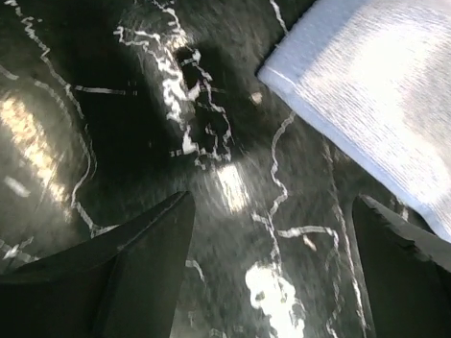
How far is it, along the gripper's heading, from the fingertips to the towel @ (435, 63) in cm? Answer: 6.8 centimetres.
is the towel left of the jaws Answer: No.
